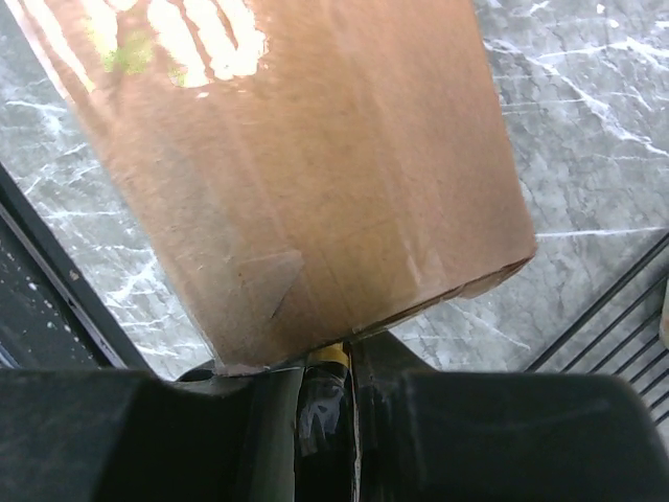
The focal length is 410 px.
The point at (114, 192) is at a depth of 26.9 centimeters.
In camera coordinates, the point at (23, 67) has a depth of 24.4 centimeters.
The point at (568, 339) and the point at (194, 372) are 27.1 centimeters apart.
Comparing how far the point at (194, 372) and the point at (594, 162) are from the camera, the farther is the point at (594, 162).
